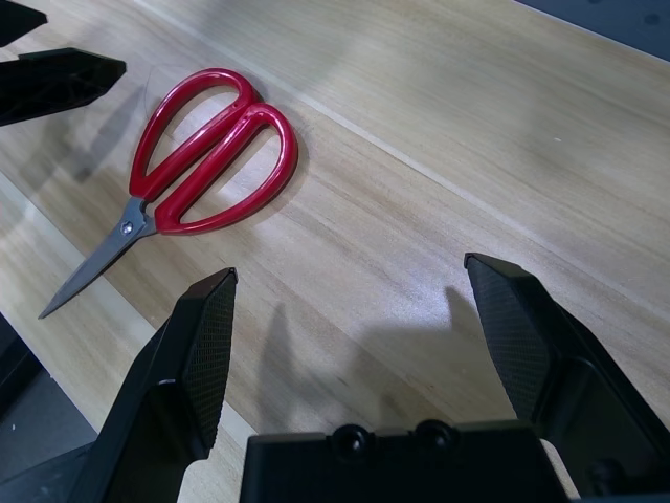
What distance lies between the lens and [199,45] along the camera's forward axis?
8.85 inches

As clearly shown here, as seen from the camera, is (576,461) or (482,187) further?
(482,187)

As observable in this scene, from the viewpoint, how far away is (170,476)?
0.083 meters

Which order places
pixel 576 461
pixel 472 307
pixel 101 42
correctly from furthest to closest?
1. pixel 101 42
2. pixel 472 307
3. pixel 576 461

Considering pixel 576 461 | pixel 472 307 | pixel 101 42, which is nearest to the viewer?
pixel 576 461

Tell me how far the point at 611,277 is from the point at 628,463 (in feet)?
0.373

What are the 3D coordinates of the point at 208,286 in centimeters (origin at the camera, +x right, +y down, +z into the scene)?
(-3.2, 1.0, 11.1)

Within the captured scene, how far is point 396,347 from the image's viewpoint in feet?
0.546

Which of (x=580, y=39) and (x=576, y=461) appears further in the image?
(x=580, y=39)

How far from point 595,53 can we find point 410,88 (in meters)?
0.080

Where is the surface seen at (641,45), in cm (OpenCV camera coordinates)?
(13.2, -8.7, 17.5)

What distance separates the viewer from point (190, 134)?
21.2 cm

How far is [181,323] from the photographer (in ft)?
0.309

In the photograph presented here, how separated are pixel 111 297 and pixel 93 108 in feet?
0.361

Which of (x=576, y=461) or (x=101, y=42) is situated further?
(x=101, y=42)

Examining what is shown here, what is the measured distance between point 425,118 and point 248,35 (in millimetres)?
107

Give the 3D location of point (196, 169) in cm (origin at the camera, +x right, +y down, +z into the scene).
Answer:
(-6.4, -3.9, 19.9)

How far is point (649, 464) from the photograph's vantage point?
0.207 feet

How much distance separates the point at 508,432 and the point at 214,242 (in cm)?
15.7

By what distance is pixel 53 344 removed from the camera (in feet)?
0.650

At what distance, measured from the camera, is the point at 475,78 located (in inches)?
7.43

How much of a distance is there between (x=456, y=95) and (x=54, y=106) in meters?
0.192

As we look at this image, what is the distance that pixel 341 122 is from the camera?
0.196 meters
